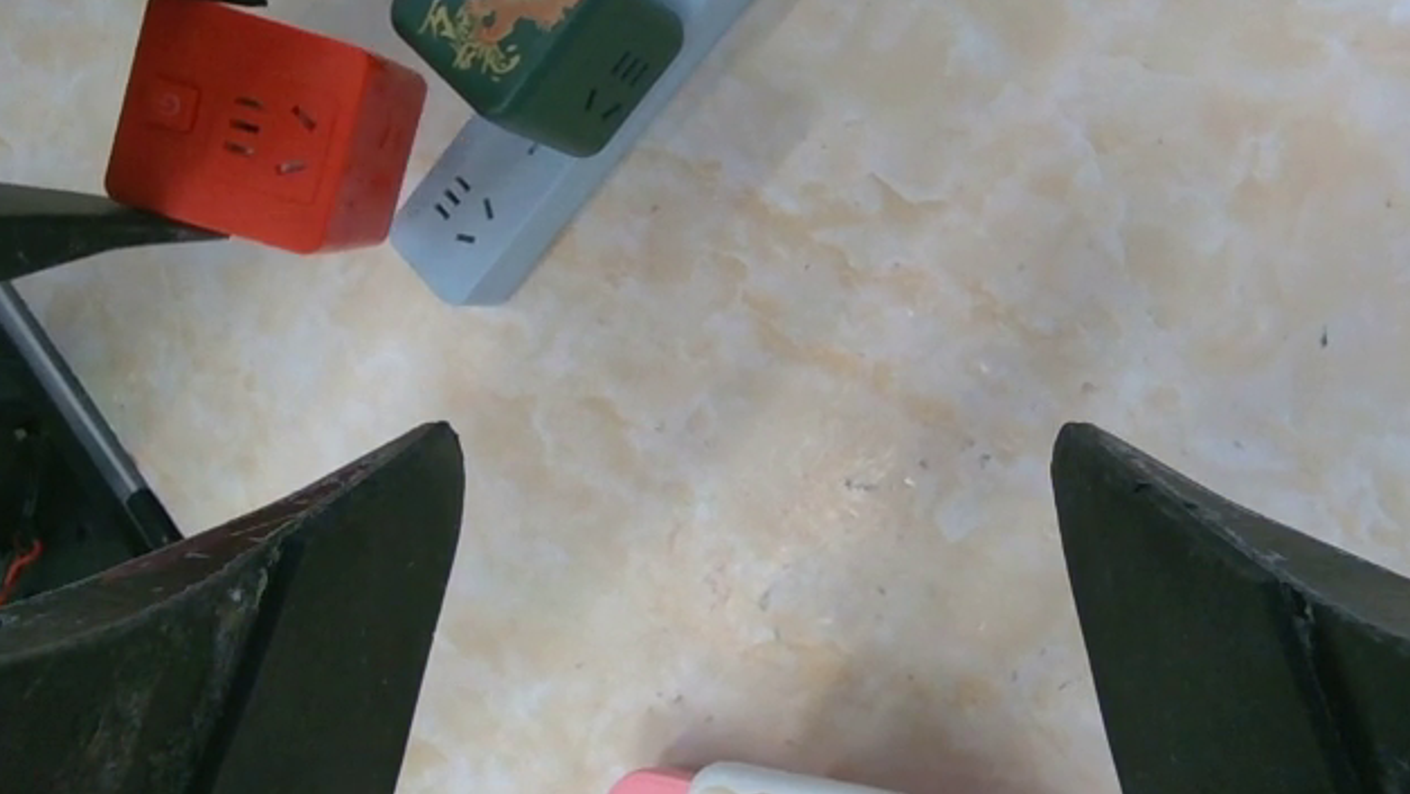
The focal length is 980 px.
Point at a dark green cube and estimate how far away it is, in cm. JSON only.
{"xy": [549, 41], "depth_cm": 26.6}
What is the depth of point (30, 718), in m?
0.061
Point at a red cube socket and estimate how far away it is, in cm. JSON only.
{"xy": [270, 118], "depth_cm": 25.9}
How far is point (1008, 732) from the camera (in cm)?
30.1
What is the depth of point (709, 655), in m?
0.332
